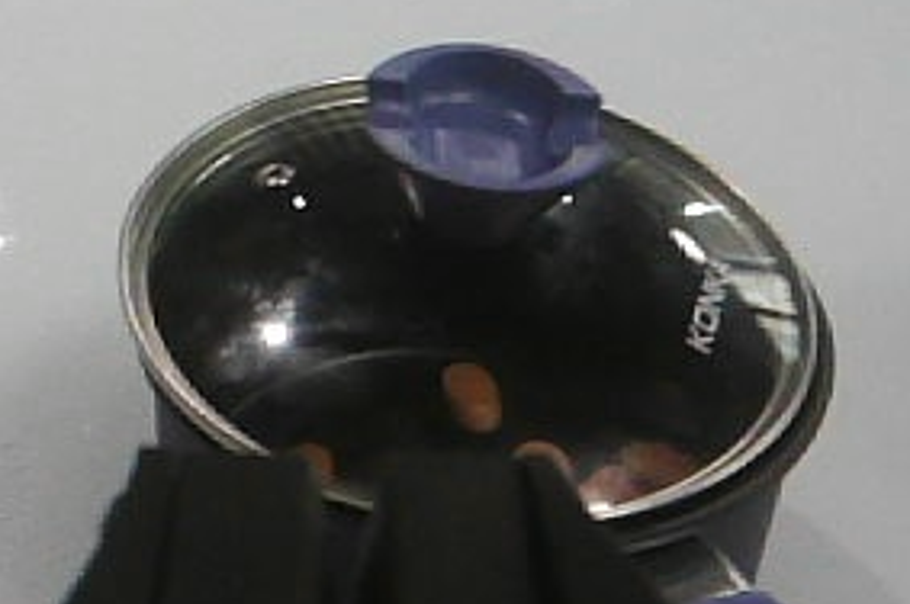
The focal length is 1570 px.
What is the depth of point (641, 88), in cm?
65.3
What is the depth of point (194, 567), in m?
0.097
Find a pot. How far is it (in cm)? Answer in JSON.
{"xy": [358, 200], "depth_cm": 45.9}
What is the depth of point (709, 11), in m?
0.713
